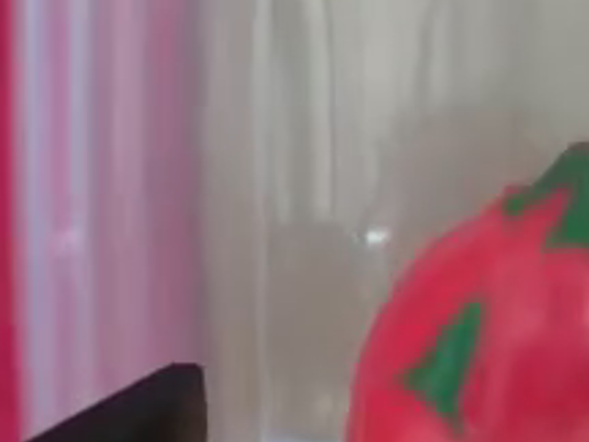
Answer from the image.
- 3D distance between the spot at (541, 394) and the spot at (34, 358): 100 millimetres
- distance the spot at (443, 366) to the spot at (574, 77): 64 millimetres
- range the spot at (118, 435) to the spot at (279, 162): 89 millimetres
